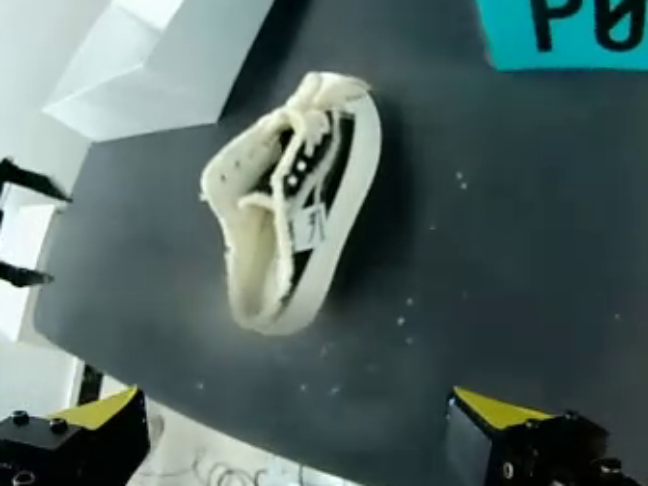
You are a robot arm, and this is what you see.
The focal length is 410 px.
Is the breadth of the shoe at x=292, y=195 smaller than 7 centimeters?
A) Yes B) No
B) No
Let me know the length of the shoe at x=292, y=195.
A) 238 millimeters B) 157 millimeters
A) 238 millimeters
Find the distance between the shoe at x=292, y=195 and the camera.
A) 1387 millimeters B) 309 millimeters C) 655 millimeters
B) 309 millimeters
